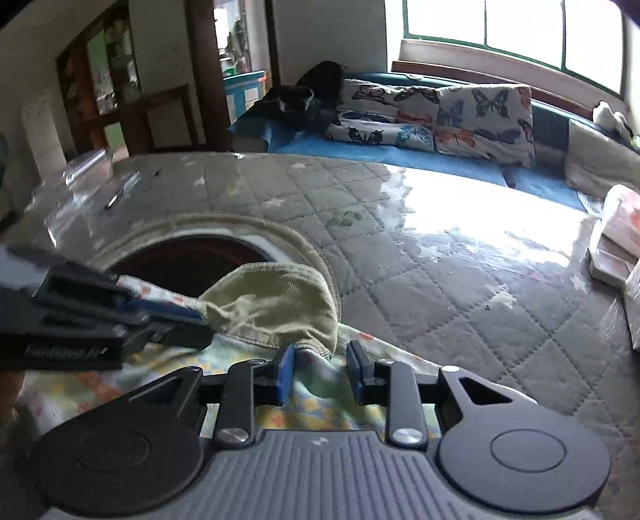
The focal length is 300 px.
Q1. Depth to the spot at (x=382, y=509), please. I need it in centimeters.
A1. 3.8 cm.

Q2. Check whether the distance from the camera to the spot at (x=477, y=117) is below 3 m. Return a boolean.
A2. True

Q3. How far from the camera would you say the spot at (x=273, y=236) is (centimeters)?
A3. 27.5 cm.

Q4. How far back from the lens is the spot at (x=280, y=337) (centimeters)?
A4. 17.2 cm.

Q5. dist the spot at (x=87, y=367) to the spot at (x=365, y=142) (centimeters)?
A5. 153.5 cm.

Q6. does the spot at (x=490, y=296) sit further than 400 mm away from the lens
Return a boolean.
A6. False

